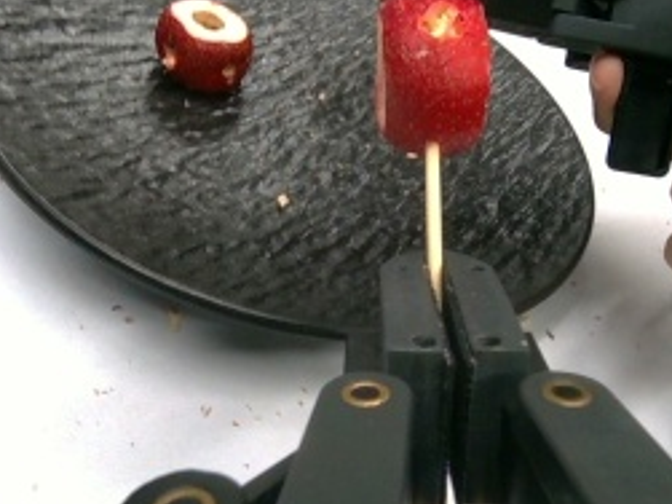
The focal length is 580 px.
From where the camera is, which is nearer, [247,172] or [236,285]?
[236,285]

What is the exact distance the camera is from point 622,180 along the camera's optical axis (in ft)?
0.854

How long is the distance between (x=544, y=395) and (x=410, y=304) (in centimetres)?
2.7

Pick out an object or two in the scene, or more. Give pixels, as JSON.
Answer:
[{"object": "thin wooden skewer", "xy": [435, 215]}]

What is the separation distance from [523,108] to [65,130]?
0.170 meters

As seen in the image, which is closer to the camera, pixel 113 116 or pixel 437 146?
pixel 437 146

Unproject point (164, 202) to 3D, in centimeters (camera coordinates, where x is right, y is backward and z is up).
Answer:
(-4.5, -15.7, 1.3)

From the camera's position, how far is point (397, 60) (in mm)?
89

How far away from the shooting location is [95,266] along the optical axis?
0.156 metres

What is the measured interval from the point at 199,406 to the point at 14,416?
1.49 inches

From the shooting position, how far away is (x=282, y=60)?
0.228 meters

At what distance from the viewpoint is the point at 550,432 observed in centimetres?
6.0

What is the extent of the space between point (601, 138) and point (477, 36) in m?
0.223

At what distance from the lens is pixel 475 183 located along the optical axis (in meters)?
0.206

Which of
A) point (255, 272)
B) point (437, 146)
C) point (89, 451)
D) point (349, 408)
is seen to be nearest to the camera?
point (349, 408)

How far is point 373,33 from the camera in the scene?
0.255m

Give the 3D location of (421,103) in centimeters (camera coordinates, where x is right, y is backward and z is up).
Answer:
(1.3, -9.0, 2.3)

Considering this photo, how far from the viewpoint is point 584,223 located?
190mm
